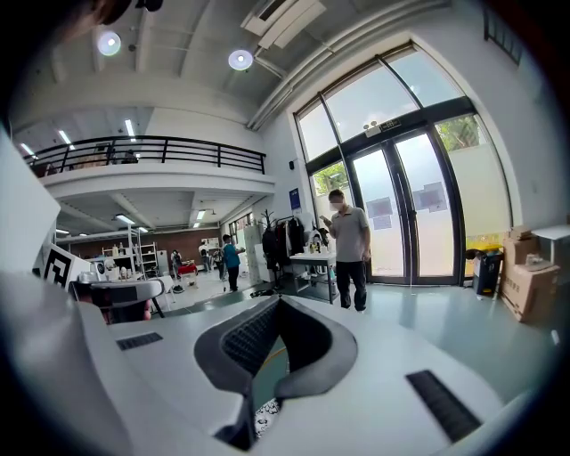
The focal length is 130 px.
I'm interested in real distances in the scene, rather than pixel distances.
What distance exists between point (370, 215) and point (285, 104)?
350.9 centimetres

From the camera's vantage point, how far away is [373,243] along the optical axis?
2041 mm

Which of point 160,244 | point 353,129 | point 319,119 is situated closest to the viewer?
point 353,129

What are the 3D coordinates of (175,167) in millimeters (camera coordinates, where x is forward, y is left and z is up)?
(1971, 2000, 1139)

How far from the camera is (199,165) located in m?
2.52

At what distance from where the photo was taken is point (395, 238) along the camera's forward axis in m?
1.76

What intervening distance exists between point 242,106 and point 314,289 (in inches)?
206.99

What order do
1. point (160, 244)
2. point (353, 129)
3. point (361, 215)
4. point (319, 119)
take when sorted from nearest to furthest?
point (361, 215) → point (353, 129) → point (319, 119) → point (160, 244)

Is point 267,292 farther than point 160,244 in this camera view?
No

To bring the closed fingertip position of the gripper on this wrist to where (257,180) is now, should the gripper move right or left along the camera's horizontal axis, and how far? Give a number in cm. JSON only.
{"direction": "left", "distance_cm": 58.8}

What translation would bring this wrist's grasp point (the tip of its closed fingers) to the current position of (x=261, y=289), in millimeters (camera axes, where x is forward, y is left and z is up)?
(2714, 468, -1281)

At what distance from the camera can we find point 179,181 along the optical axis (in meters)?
2.06

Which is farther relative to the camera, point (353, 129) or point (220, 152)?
point (220, 152)

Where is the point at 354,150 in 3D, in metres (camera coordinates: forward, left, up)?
(2.057, -1.304, 1.415)

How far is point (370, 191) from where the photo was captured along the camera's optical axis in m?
2.00

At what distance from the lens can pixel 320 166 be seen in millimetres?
2642

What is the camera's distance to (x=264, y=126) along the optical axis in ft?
11.57

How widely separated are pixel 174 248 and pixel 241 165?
4.65 m

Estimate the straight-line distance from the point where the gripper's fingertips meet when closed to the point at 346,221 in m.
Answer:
1.48

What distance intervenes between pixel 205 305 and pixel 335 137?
13.872ft

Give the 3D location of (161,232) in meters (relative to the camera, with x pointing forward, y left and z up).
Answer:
(4.532, 5.106, -0.122)

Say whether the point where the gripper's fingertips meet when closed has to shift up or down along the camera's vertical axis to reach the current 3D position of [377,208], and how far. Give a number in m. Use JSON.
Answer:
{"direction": "up", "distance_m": 0.391}

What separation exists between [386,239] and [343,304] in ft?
4.22

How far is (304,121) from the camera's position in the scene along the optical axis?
2872 mm

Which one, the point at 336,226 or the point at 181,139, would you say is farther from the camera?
the point at 181,139

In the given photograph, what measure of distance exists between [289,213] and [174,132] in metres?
3.34

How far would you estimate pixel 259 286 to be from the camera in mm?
3040
